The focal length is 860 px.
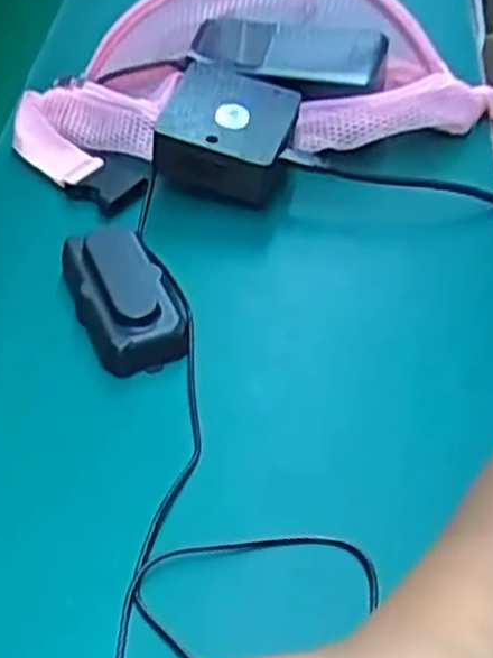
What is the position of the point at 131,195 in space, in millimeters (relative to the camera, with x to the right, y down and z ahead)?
(-75, -82, 569)

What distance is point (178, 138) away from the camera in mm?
550

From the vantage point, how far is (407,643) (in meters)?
0.239

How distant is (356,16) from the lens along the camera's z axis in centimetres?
64.2

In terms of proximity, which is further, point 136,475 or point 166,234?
point 166,234

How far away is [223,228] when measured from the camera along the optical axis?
56.9 centimetres

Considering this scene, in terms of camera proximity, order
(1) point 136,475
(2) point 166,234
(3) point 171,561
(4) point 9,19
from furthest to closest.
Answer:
1. (4) point 9,19
2. (2) point 166,234
3. (1) point 136,475
4. (3) point 171,561

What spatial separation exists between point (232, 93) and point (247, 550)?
31.6cm

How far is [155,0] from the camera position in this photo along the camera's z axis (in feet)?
1.926

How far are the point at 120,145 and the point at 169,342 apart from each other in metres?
0.192

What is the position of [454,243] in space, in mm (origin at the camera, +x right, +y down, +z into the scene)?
(128, -50, 567)

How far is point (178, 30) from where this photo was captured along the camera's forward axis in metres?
0.618

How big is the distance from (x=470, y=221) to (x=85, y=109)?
0.266 metres

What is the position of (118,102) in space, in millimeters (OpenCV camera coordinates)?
(-88, -148, 607)

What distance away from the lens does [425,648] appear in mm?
236

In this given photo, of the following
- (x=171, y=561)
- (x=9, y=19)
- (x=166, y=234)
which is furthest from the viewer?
(x=9, y=19)

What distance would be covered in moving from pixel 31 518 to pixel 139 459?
0.069 metres

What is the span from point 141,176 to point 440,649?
405 mm

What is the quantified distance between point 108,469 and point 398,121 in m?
0.295

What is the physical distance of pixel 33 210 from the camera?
0.567 meters

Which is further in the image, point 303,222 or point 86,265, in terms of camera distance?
point 303,222

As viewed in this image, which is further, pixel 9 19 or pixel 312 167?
pixel 9 19

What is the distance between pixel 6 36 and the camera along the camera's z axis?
0.930 m
